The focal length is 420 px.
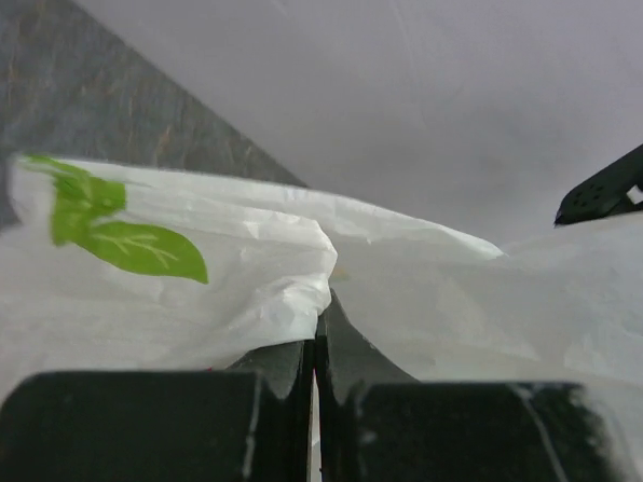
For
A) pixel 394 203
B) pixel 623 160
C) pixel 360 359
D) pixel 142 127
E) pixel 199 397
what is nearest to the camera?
pixel 199 397

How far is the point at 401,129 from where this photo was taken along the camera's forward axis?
61.9 centimetres

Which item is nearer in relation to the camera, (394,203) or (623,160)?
(623,160)

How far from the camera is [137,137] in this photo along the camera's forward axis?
1.669ft

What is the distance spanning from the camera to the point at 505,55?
0.523m

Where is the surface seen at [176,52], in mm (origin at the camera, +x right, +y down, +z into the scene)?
(-208, -271, 604)

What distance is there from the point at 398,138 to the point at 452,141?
0.078 m

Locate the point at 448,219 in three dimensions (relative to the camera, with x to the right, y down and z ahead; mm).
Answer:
(214, -36, 714)

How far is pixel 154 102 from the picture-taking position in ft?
1.808

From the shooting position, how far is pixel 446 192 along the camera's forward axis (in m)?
0.677

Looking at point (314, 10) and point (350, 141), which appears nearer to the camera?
point (314, 10)

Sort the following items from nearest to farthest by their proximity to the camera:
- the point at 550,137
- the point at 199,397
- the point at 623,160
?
the point at 199,397, the point at 623,160, the point at 550,137

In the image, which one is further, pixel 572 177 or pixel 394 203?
pixel 394 203

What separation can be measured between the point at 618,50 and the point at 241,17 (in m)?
0.466

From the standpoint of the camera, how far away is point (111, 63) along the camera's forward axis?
536 millimetres

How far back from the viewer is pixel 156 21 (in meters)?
0.581

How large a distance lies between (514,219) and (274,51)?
454mm

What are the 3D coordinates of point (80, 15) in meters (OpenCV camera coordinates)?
(-0.310, -0.290, 0.538)

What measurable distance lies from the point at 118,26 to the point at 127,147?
20.9 centimetres

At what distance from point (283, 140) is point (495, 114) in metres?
0.313

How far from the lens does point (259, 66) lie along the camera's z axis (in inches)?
23.46

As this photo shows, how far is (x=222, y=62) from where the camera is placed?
0.603 meters

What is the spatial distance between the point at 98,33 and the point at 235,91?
0.188 meters
